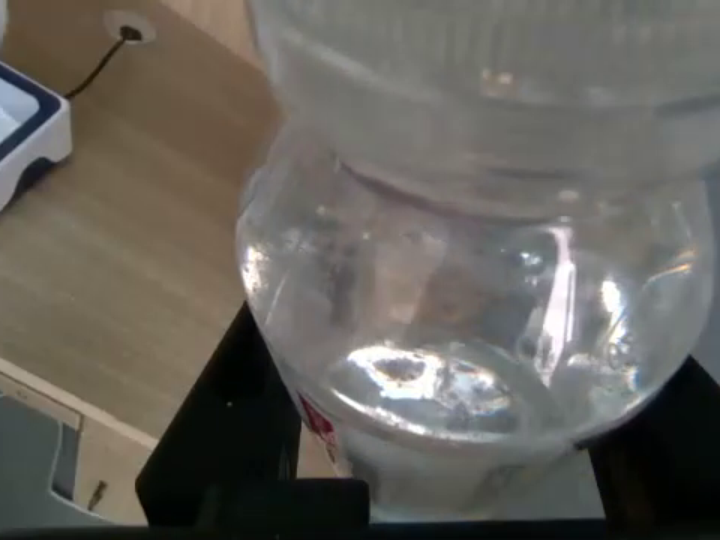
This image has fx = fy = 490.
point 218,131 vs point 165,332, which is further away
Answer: point 218,131
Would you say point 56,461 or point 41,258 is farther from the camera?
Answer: point 56,461
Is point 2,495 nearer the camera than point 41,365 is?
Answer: No
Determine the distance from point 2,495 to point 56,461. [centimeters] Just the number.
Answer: 9
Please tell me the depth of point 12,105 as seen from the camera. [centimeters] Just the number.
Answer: 42
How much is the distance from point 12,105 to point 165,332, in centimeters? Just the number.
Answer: 22
